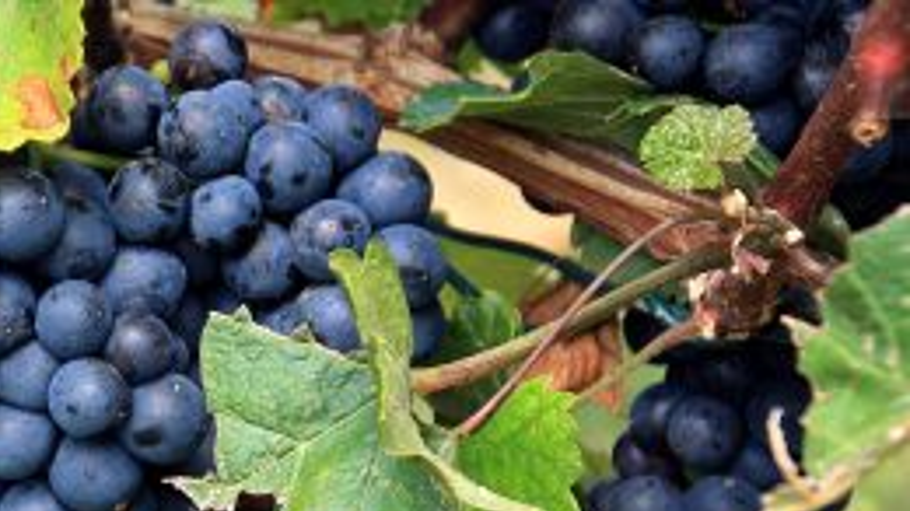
Query: What depth would a depth sensor at the camera report for the grape stem at (568, 327)?
Options: 0.645 meters | 0.991 meters
Result: 0.645 meters
Query: How far into the scene is the grape cluster at (8, 393), counting from the camera?
Options: 0.364 meters | 0.637 meters
Result: 0.637 meters
Query: Find the distance between the spot at (323, 1) and the camera.
Options: 2.858 meters | 5.715 meters | 0.715 meters | 1.429 meters
Result: 0.715 meters
